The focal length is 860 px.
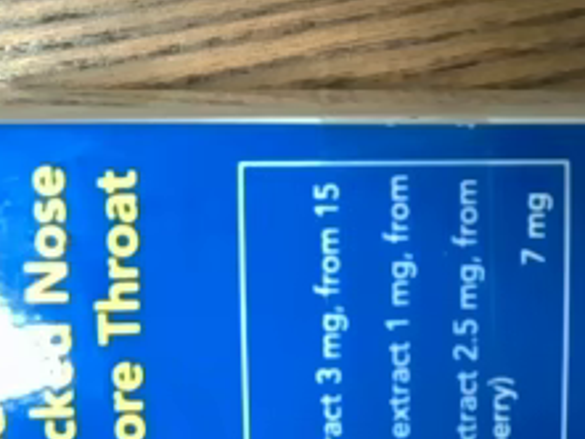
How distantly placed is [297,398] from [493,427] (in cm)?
1.5

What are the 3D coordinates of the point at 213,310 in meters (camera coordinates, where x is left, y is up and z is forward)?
(0.005, -0.006, 0.062)

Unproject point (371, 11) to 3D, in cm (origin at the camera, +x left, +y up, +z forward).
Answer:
(-0.8, 2.1, 8.7)

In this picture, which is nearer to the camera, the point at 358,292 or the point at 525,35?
the point at 358,292

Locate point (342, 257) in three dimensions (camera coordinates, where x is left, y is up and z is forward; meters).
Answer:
(-0.004, -0.003, 0.061)

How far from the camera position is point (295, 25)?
0.088 metres

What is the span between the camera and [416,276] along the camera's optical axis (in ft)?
0.200

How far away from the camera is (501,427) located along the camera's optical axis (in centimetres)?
6.2

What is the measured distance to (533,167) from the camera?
0.060m

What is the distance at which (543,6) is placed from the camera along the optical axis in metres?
0.086

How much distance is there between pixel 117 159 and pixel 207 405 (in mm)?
18

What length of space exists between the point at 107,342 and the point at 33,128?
15mm

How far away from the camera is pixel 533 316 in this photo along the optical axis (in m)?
0.061

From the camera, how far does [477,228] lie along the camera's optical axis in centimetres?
6.0

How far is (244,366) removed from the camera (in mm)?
62

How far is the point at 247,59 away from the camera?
0.290ft

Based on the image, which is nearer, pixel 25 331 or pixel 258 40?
pixel 25 331

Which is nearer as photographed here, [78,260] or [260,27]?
[78,260]
